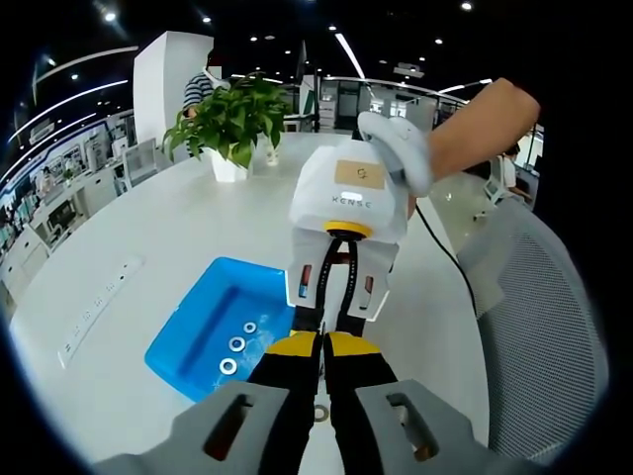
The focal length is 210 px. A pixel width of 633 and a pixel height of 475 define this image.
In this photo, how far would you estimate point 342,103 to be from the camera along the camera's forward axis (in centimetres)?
517.7

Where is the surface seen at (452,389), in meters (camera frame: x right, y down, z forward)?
(0.147, 0.169, 0.151)

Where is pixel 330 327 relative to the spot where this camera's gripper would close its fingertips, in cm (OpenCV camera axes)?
(0.8, 4.7, 11.7)

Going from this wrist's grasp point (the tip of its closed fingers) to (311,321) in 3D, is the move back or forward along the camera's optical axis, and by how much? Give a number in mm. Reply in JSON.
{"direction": "forward", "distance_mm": 42}

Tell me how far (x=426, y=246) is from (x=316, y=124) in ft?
6.848

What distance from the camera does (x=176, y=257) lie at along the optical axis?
31.3 cm

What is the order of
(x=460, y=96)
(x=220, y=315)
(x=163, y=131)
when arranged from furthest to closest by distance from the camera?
(x=460, y=96) > (x=163, y=131) > (x=220, y=315)

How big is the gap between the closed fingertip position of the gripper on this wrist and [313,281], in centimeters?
5.4

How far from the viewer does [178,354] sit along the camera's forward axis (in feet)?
0.535

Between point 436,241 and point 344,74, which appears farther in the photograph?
point 344,74

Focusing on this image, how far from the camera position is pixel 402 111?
15.926 feet

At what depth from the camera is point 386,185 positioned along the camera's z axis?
9.8 cm

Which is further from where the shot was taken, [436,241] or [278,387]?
[436,241]

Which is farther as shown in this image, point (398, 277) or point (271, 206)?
point (271, 206)

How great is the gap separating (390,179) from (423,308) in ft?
0.727

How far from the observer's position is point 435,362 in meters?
0.184

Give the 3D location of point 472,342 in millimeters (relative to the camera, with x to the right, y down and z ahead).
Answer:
(200, 139, 196)

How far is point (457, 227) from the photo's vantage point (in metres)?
2.003

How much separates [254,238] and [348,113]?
20.432 ft

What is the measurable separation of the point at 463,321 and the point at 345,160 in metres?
0.274

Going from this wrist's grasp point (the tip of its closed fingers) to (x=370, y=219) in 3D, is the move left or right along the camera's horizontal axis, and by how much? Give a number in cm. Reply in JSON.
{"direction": "right", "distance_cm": 2.1}

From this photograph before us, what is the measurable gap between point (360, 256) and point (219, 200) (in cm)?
46.9

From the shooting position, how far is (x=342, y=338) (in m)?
0.100

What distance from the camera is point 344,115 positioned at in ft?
17.641

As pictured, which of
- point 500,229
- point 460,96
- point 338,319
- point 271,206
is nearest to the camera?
point 338,319

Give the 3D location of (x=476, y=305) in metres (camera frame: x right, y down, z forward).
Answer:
(0.266, 0.115, 0.272)

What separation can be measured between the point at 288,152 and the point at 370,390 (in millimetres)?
1013
